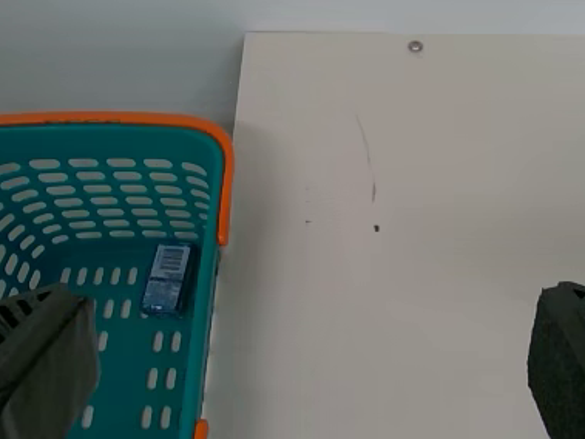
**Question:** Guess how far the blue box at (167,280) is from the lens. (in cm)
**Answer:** ~62.0 cm.

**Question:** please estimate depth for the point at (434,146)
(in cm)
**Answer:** ~53.3 cm.

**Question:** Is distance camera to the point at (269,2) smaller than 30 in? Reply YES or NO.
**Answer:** YES.

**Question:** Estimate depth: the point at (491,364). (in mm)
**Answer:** ~434 mm.

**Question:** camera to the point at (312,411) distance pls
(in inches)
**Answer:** ~16.9 in.

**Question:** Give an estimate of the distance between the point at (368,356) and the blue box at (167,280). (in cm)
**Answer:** ~25.5 cm.

